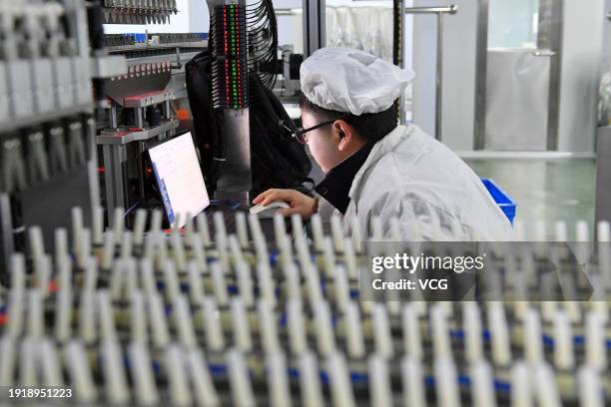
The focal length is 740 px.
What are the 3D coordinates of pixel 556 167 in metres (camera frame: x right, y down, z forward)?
(2.48, -0.36, 7.27)

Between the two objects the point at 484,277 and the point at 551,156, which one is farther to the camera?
the point at 551,156

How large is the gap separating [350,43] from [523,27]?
1.88 meters

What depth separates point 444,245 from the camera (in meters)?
1.42

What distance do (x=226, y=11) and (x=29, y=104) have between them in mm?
1816

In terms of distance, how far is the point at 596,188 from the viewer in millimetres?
3746

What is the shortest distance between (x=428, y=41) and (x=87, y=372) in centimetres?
701

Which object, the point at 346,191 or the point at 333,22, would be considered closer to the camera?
the point at 346,191

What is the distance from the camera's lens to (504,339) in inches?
32.7

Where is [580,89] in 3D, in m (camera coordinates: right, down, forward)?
(2.81, -1.17, 7.52)

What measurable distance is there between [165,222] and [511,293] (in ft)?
5.56

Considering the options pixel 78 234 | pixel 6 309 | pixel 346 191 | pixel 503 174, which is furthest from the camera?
pixel 503 174

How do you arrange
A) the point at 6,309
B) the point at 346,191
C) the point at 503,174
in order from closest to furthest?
the point at 6,309
the point at 346,191
the point at 503,174

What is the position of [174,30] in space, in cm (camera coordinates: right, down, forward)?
(-128, -169, 716)

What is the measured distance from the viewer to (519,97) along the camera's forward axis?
7668 mm

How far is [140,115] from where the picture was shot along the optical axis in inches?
109

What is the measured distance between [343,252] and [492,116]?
22.7 feet

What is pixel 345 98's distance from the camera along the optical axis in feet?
7.00

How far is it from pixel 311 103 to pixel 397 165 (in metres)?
0.37

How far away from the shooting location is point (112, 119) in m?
2.67

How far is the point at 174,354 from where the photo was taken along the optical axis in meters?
0.74

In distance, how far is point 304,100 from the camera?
2320 millimetres
